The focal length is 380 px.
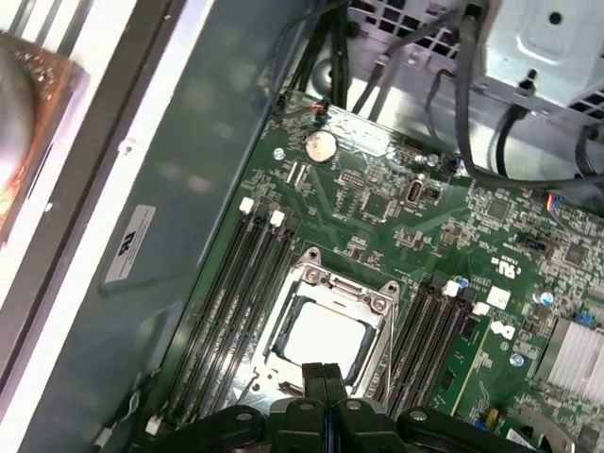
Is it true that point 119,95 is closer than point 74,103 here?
Yes

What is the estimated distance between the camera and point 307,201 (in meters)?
0.246

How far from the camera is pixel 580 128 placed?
25.9 cm

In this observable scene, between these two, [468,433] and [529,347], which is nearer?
[468,433]

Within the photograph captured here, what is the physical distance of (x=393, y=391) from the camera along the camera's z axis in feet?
0.783

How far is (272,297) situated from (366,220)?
0.260 feet

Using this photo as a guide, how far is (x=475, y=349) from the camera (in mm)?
211

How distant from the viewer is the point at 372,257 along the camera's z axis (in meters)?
0.244

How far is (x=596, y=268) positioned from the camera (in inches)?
9.51

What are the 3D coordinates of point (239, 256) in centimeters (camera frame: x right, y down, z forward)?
(-4.0, 1.7, 24.4)

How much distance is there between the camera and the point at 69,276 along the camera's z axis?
9.6 cm

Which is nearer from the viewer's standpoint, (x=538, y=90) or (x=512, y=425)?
(x=538, y=90)

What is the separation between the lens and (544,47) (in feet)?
0.537

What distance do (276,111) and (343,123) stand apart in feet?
0.148

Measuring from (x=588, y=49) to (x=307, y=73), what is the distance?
0.160 m

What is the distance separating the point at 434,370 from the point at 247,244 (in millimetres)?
144

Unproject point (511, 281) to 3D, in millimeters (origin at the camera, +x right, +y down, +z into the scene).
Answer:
(137, 33, 242)

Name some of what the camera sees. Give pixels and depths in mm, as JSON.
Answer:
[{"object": "motherboard", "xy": [396, 217], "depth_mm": 245}, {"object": "cpu", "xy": [326, 341], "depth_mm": 235}]
